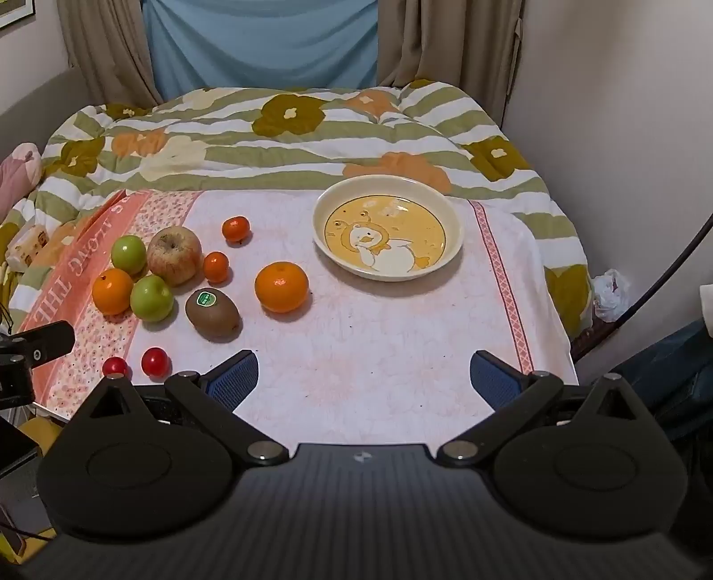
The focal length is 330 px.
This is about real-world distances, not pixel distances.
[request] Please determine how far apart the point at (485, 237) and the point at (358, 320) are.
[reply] Close to 23.1 cm.
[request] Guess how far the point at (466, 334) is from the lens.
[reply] The depth is 35.4 cm.
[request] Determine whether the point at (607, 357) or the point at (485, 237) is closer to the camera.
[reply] The closer one is the point at (485, 237).
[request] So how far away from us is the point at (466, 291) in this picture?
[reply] Somewhere near 39.3 cm.
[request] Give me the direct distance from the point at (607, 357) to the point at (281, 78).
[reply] They're about 175.7 cm apart.
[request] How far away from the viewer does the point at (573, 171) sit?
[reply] About 94.2 cm.
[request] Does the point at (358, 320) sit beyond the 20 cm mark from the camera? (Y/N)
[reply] Y.
